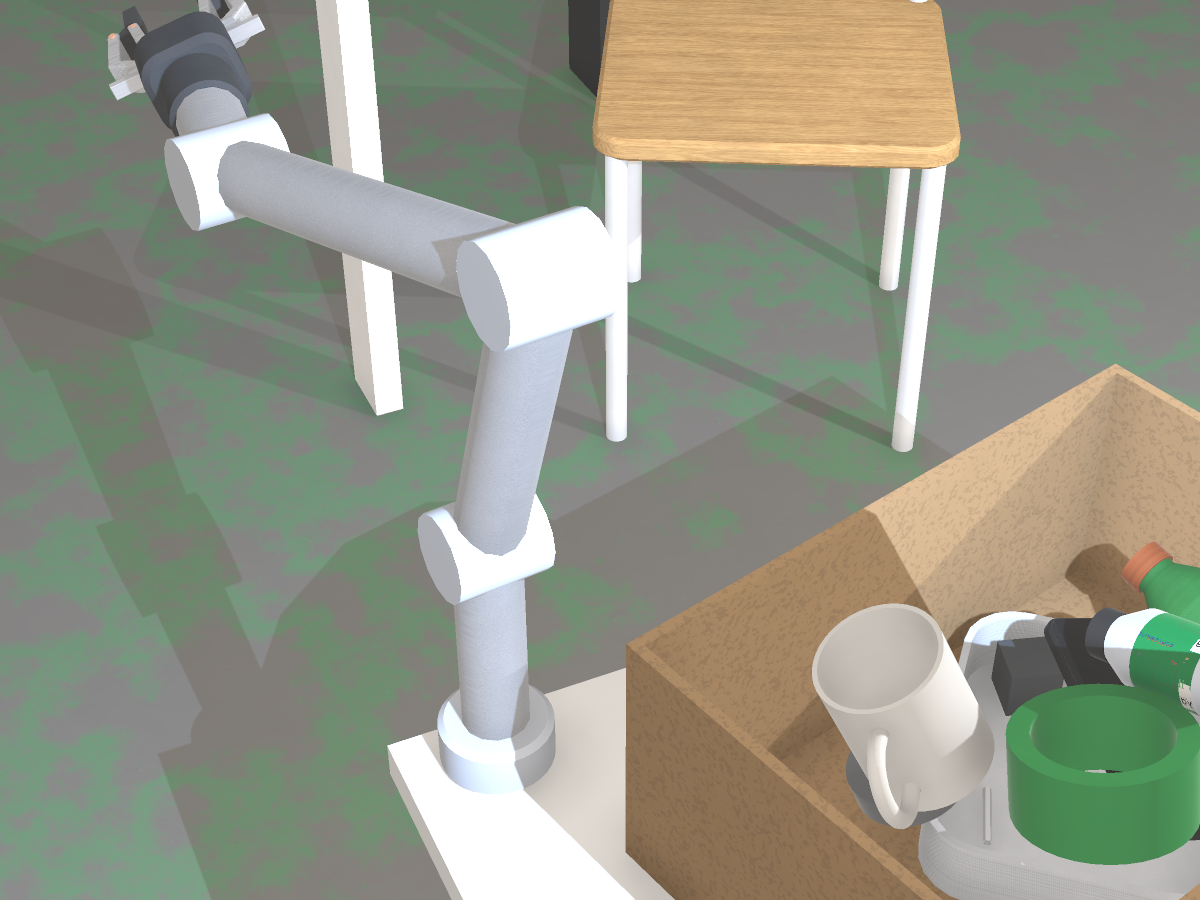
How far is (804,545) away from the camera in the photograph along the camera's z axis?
111.1 cm

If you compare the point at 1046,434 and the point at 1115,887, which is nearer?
the point at 1115,887

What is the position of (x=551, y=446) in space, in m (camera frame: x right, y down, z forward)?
(-0.064, -0.005, 2.618)

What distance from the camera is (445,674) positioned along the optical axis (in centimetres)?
228.8

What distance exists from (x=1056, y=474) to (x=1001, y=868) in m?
0.275

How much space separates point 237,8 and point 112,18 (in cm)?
248.5

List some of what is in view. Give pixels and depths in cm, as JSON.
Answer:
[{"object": "mug", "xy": [910, 732], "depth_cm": 104.9}, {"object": "block", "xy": [1024, 671], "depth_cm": 121.5}]

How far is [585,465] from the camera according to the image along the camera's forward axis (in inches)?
101.84

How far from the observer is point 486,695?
1.155 m

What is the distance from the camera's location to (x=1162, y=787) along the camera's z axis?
3.287ft

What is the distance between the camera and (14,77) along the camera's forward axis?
11.253 ft

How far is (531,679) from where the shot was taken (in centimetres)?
228.1

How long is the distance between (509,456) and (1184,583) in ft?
1.402

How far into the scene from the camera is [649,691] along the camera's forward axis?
1050 mm

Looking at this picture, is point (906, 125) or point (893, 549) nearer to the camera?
point (893, 549)

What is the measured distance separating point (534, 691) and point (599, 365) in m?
1.573

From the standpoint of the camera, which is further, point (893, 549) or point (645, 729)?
point (893, 549)

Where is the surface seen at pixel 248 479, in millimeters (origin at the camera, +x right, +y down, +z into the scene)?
(-458, 38, 2568)
